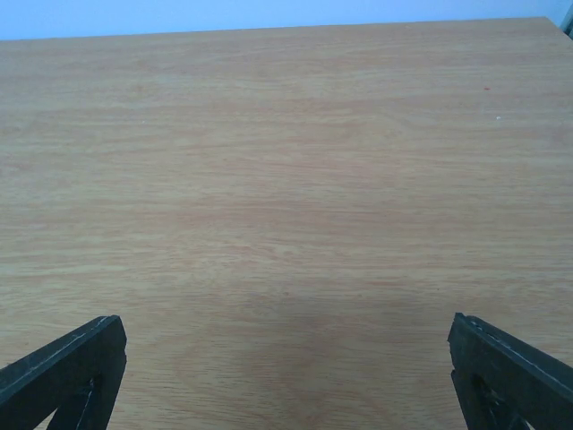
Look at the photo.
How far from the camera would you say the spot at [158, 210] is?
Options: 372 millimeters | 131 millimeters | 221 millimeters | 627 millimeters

221 millimeters

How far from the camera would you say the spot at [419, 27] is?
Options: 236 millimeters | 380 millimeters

380 millimeters

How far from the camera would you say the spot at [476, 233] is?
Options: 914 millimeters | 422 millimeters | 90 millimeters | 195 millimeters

195 millimeters

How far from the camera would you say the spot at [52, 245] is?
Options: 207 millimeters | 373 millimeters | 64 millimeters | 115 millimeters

207 millimeters

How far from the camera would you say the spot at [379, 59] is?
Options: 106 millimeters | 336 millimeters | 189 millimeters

336 millimeters

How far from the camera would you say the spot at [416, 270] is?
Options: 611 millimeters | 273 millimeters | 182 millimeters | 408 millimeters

182 millimeters

